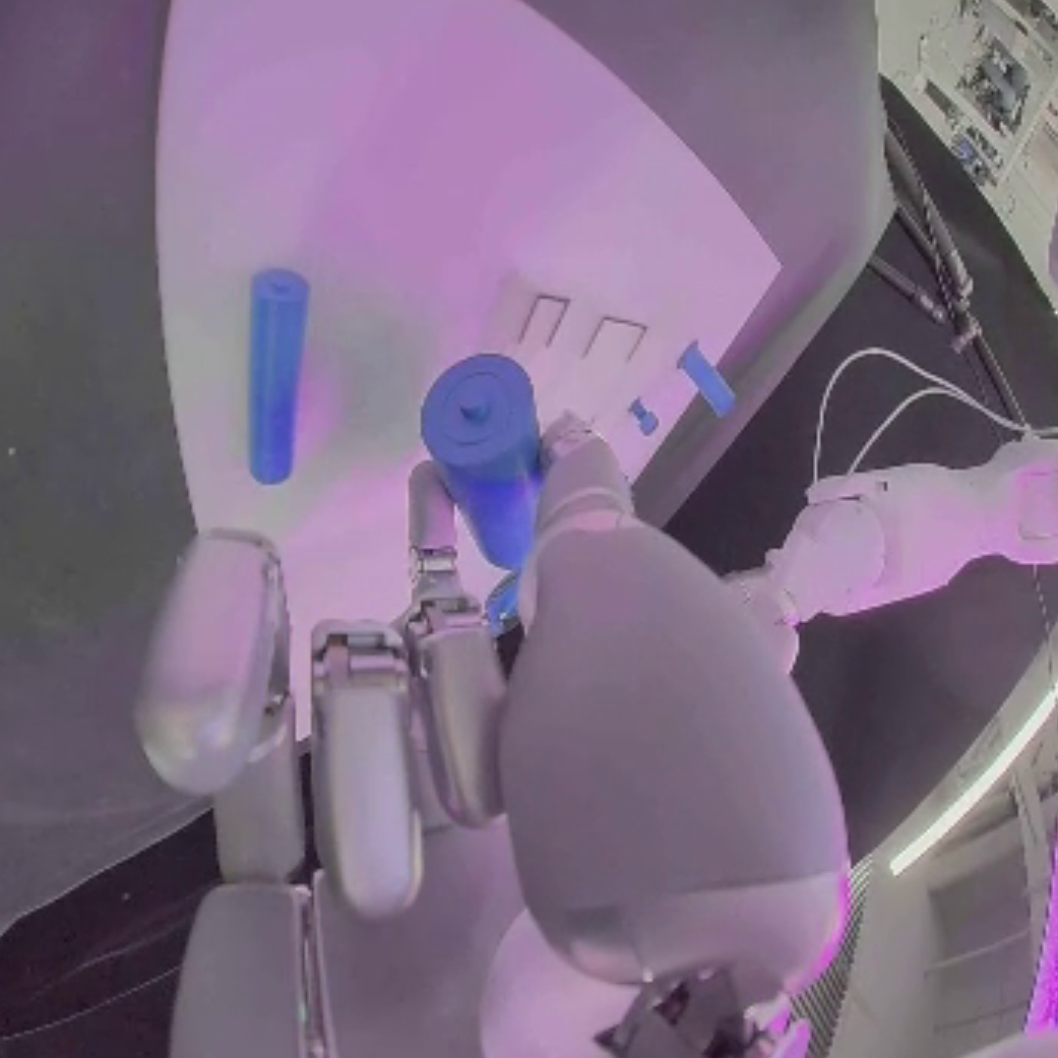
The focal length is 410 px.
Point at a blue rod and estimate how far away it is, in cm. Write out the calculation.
Location: (275, 373)
Edges: (274, 483), (281, 270)
Size in pixels = √((281 - 274)² + (483 - 270)²) = 213 px
True size ≈ 4.9 cm
Depth = focal length × true size / size in pixels = 410 × 4.9 / 213 = 9.4 cm
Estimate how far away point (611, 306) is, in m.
0.180
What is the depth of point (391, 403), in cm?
14.0
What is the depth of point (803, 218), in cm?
23.5
